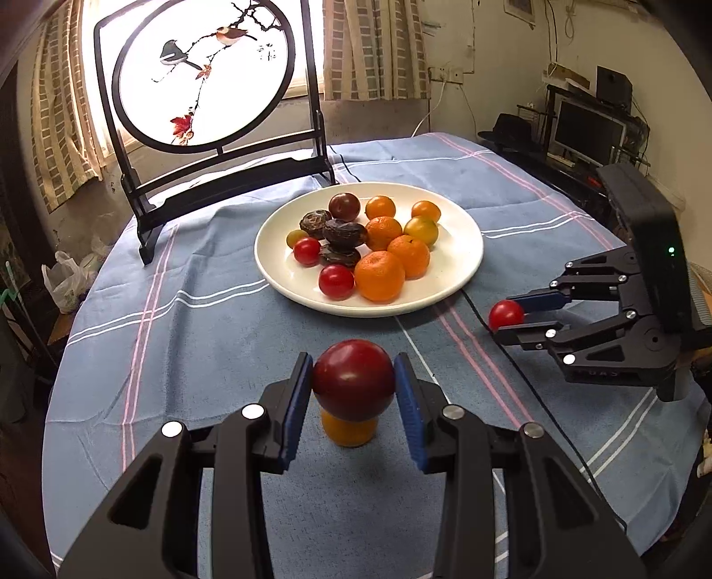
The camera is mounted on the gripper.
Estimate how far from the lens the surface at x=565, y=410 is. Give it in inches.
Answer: 6
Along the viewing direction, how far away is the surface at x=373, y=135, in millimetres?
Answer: 1074
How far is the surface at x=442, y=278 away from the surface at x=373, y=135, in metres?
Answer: 1.06
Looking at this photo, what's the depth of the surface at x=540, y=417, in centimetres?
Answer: 16
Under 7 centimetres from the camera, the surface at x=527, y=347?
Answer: No
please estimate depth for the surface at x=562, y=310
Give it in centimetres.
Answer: 22
